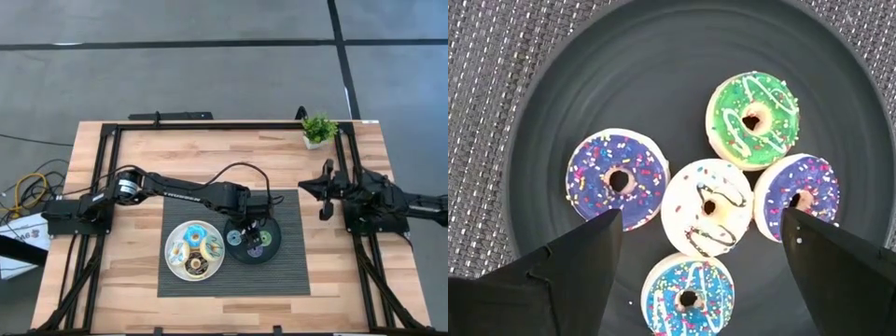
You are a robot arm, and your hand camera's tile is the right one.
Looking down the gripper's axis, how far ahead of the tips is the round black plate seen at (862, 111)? 6.8 centimeters
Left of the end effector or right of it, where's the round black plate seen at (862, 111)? right
